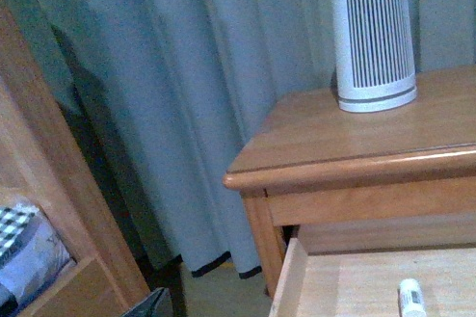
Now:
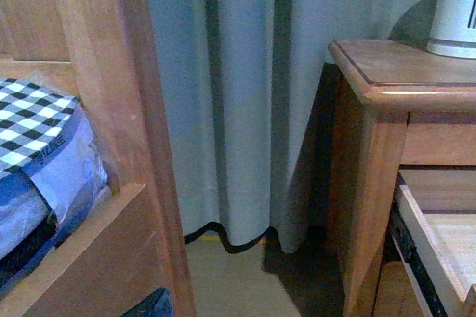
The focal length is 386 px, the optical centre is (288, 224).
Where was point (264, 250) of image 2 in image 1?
hidden
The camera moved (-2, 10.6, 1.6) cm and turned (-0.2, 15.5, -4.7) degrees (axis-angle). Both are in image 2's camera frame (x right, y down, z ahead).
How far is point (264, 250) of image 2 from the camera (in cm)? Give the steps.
Match in image 1: hidden, so can't triangulate
Depth by eye ≈ 100.1 cm
